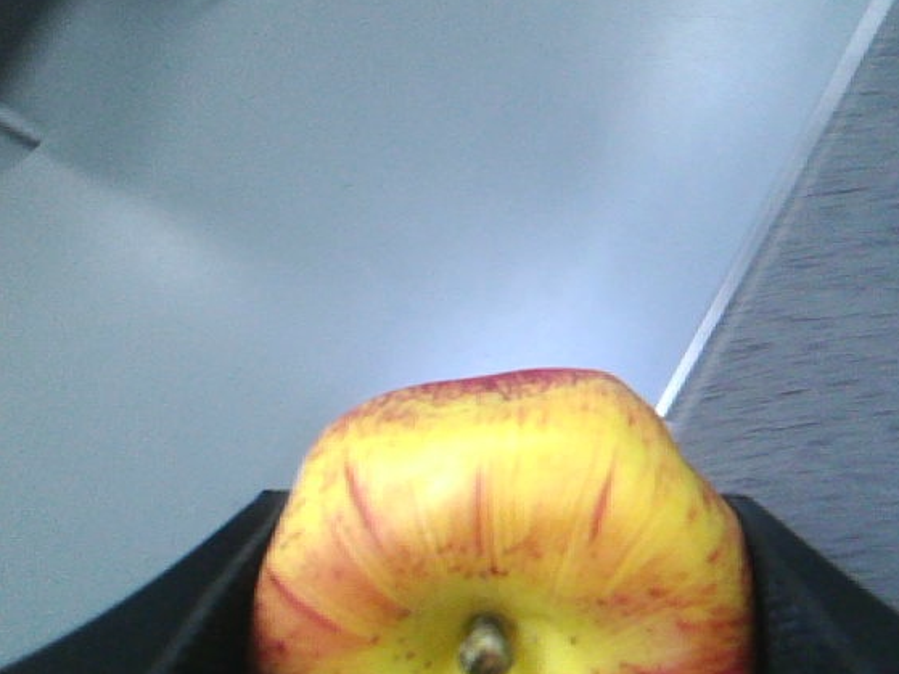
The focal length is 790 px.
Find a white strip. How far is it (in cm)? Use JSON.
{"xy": [721, 301], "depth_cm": 28.3}
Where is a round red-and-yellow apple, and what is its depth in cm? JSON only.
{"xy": [505, 578], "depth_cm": 8.8}
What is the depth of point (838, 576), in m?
0.091
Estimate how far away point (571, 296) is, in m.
1.047
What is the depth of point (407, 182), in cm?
104.3
